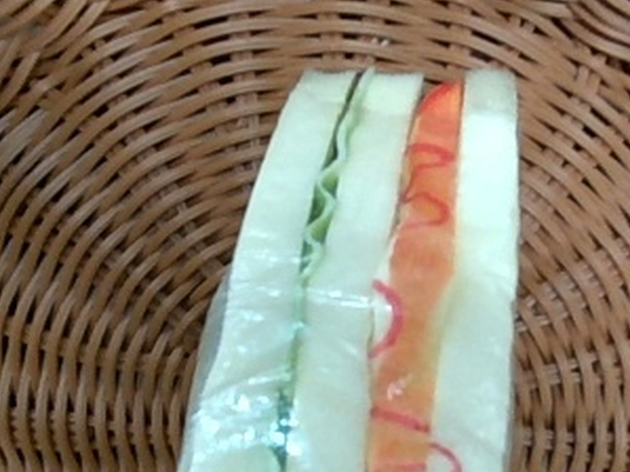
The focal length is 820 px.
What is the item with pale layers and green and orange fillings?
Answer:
A wrapped sandwich
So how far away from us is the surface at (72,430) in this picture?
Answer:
8.5 inches.
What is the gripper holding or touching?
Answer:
No gripper can be seen in the photo, so it isn't clear whether it is holding or touching anything.
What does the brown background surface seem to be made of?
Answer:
It seems to be made of woven wicker or a similar cane-like material.
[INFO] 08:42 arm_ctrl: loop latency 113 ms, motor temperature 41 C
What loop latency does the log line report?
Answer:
113 ms
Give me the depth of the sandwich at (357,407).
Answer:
5.0 inches.
